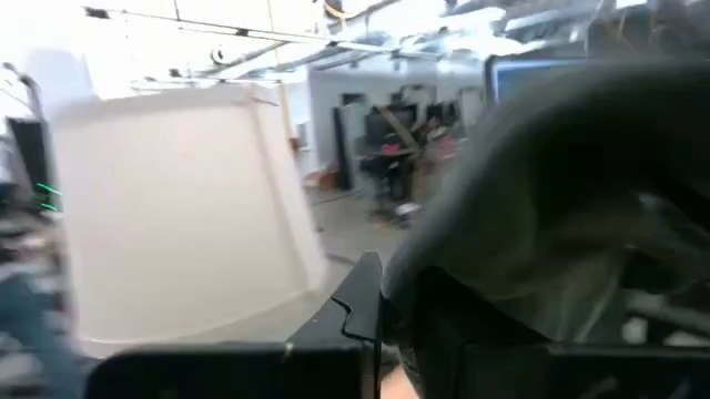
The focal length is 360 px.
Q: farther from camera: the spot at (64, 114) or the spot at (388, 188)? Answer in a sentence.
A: From the camera's viewpoint, the farther of the spot at (64, 114) and the spot at (388, 188) is the spot at (388, 188).
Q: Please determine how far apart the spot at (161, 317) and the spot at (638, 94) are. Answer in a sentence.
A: A straight line from the spot at (161, 317) to the spot at (638, 94) would be 31.9 cm long.
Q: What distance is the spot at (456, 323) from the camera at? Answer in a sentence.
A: Seen from the camera, the spot at (456, 323) lies at a depth of 6.4 cm.
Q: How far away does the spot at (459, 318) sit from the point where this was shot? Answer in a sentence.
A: The spot at (459, 318) has a depth from the camera of 6.6 cm.
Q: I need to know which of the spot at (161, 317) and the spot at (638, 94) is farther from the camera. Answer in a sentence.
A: Of the spot at (161, 317) and the spot at (638, 94), the camera is farther from the spot at (161, 317).
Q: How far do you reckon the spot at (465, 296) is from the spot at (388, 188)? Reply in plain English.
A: Straight-line distance, the spot at (465, 296) to the spot at (388, 188): 495.2 cm.
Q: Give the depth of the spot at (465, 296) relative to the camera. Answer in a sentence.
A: The spot at (465, 296) has a depth from the camera of 7.5 cm.
